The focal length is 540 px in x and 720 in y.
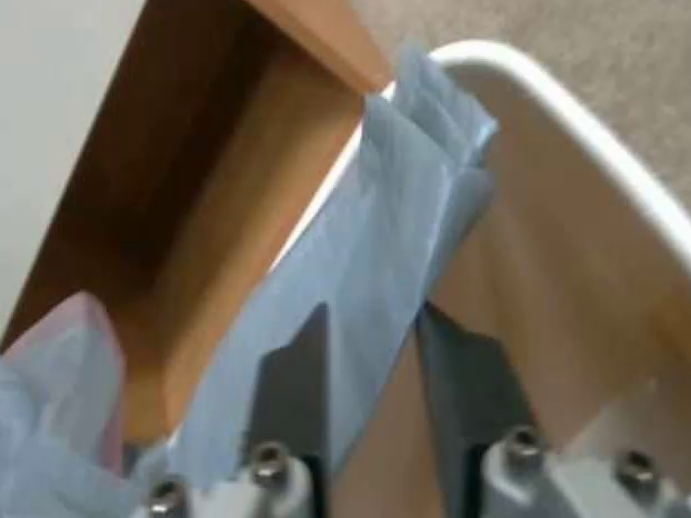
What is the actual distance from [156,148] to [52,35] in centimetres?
41.5

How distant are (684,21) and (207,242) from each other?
0.508m

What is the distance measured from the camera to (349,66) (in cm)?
46.0

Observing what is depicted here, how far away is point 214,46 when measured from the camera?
0.733 metres

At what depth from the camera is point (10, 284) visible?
450mm

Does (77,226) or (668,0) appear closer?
(668,0)

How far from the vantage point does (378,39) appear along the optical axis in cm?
63.5

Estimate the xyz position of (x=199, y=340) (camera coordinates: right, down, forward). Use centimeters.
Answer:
(-17.3, 7.3, 64.1)

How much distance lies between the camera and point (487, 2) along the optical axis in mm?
538

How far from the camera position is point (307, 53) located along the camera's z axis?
60.1 centimetres

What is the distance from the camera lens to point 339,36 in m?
0.493

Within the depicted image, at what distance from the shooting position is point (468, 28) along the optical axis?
54.8 cm

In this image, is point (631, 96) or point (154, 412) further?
point (154, 412)

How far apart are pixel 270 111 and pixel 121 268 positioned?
0.266 metres

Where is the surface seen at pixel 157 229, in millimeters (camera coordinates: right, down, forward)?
(-267, -31, 770)

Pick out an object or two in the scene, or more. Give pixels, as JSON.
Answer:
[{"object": "bag", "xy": [378, 240]}]

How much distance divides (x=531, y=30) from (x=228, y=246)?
1.199 feet

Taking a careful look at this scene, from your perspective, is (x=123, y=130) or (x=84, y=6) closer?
(x=84, y=6)
